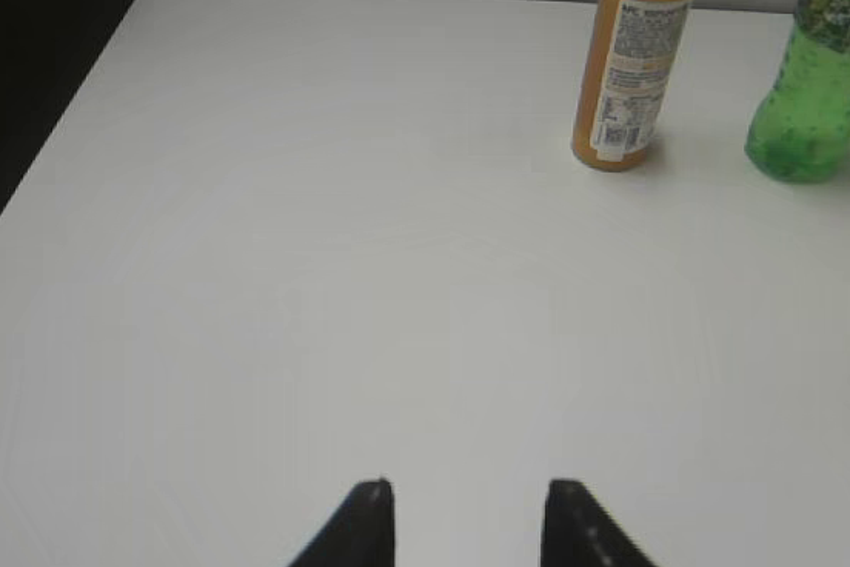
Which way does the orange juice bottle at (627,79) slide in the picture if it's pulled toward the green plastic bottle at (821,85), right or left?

right

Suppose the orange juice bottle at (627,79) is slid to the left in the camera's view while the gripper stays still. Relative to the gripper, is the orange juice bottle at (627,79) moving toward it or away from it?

toward it

